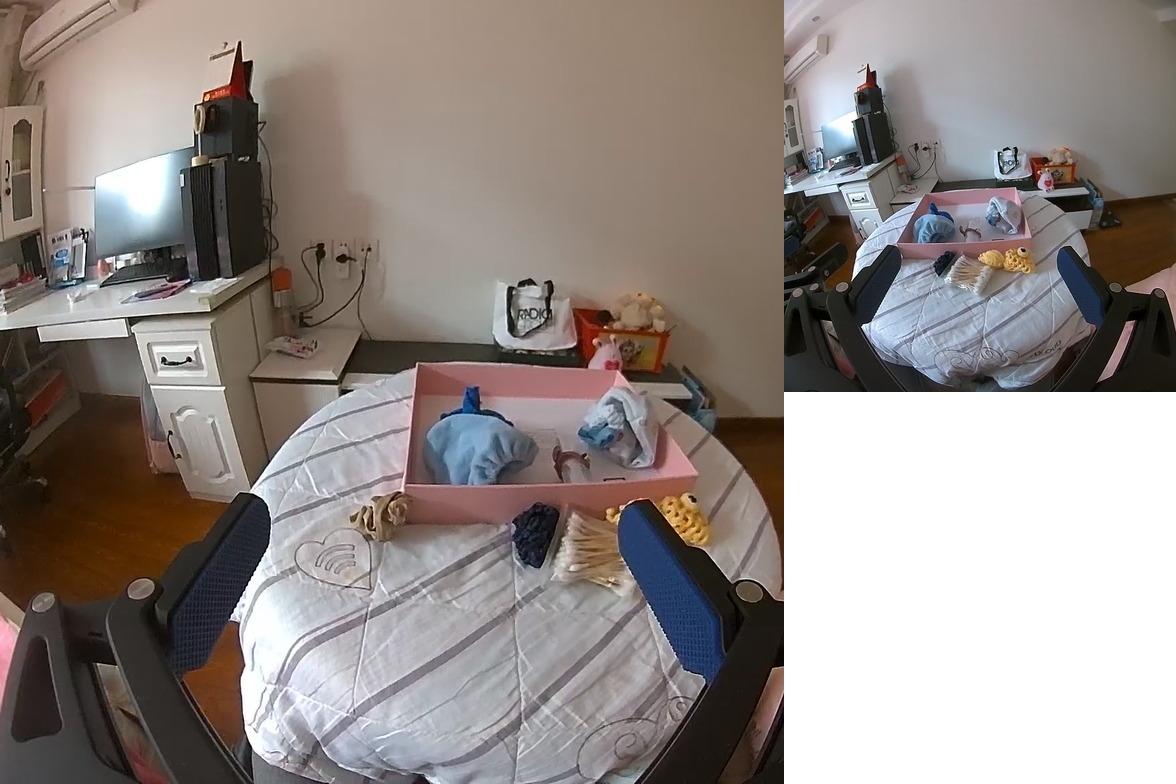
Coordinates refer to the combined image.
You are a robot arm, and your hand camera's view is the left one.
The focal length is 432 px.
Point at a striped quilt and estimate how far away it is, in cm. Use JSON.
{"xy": [440, 636], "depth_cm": 34.9}
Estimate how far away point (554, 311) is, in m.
1.911
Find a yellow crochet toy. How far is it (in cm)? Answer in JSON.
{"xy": [684, 511], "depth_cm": 46.0}
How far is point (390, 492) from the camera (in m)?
0.512
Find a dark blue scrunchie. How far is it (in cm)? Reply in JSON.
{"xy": [535, 533], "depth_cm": 44.2}
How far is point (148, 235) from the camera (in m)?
1.697
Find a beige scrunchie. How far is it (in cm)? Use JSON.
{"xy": [380, 514], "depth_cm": 45.3}
